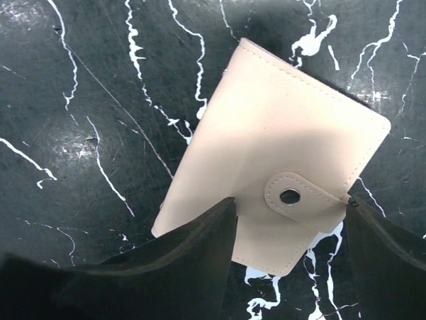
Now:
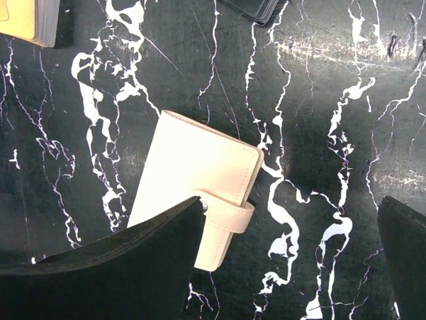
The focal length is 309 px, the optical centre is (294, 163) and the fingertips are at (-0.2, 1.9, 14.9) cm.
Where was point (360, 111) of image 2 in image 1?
[323, 71]
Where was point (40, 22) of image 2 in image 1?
out of view
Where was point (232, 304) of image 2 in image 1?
out of view
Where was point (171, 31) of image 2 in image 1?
out of view
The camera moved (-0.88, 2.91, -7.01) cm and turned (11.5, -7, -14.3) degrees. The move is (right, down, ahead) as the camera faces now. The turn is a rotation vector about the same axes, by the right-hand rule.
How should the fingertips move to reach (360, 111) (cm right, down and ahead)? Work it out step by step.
In image 1: (323, 71)
Lens distortion: small
Corrected for the turn = (323, 71) rotated by (-11.5, 7, 14.3) degrees = (374, 148)
Disparity in y = 148 - 111 = 37 px
Pixels from centre = 148 - 163 = -15 px
Depth = (focal length * move down - pixels from centre * move ahead) / disparity = (309 * 2.91 - (-15) * (-7.01)) / 37 = (899.19 - 105.15) / 37 = 794.04 / 37 = 21.5 cm
Right of the camera = (x - centre x) * depth / focal length = (360 - 294) * 21.5 / 309 = 4.6 cm
Down from the camera = (y - centre y) * depth / focal length = (111 - 163) * 21.5 / 309 = -3.6 cm
Offset = (right, down, depth) - fingertips = (4.6, -3.6, 21.5) - (-0.2, 1.9, 14.9) = (4.8, -5.5, 6.6) cm
Between the fingers? no
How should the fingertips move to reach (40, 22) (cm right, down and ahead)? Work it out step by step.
In image 1: out of view, so can't triangulate
Estimated depth ~ 20.3 cm
Right of the camera ~ -16.9 cm
Down from the camera ~ -9.4 cm
Offset = (right, down, depth) - fingertips = (-16.9, -9.4, 20.3) - (-0.2, 1.9, 14.9) = (-16.7, -11.3, 5.4) cm
Between the fingers? no
